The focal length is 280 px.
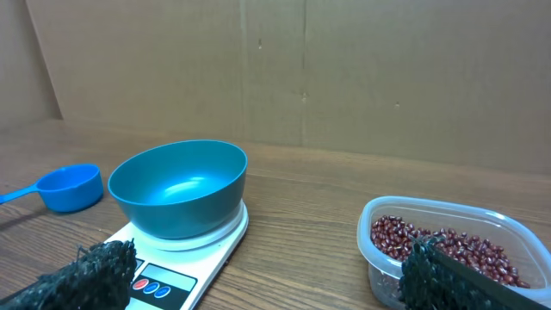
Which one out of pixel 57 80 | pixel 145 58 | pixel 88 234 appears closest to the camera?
pixel 88 234

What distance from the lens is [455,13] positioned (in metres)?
0.473

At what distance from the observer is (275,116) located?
2.153 feet

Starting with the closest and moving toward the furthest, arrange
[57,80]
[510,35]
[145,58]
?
1. [510,35]
2. [145,58]
3. [57,80]

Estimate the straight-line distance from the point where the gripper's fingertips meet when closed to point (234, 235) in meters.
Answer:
0.270

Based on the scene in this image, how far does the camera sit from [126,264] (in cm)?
8.8

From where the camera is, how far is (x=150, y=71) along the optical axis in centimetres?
73.3

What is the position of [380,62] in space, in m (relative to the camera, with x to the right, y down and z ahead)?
(0.208, -0.178, 0.540)

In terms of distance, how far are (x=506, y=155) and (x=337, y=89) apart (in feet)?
1.124

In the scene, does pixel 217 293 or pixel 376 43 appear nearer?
pixel 217 293

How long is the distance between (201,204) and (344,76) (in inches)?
16.41

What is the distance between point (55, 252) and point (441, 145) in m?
0.667

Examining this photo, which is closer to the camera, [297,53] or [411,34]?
[411,34]

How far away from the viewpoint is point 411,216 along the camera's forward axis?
0.321 metres

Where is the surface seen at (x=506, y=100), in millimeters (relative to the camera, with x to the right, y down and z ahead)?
(416, -95, 492)

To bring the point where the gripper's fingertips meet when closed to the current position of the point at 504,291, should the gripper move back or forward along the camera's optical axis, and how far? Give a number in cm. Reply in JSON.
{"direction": "back", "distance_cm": 3.3}

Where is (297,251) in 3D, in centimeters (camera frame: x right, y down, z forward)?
(3.1, 12.3, 35.4)

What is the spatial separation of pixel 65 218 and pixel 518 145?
78.8 centimetres

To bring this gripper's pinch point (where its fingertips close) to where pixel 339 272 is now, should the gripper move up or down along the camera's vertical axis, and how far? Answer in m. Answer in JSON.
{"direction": "down", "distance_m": 0.102}

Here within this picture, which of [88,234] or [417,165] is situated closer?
[88,234]

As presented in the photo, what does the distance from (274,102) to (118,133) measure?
0.465 m

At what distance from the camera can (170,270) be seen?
0.304m

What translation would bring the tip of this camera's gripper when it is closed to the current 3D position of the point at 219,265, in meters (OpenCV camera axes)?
(-0.061, 0.091, 0.220)

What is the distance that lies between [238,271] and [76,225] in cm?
26.9

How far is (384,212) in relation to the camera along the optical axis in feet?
1.052

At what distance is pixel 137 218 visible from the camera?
0.298m

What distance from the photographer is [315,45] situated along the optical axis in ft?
1.868
